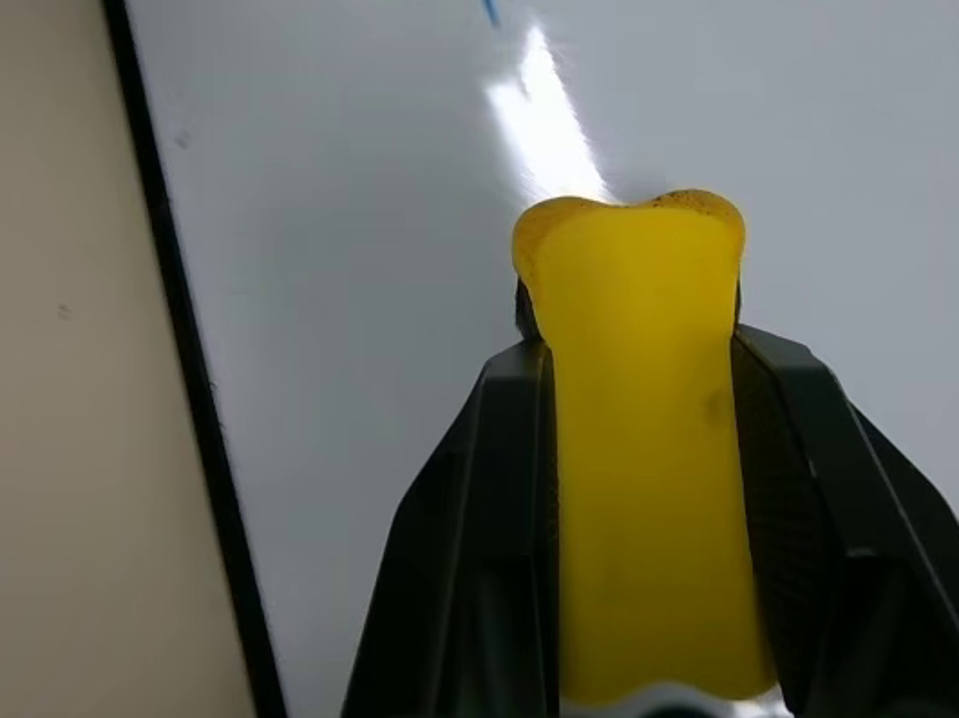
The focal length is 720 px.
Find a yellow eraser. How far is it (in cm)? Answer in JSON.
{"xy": [643, 460], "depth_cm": 8.5}
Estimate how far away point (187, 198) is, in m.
0.159
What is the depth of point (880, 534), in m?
0.062
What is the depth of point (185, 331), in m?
0.145
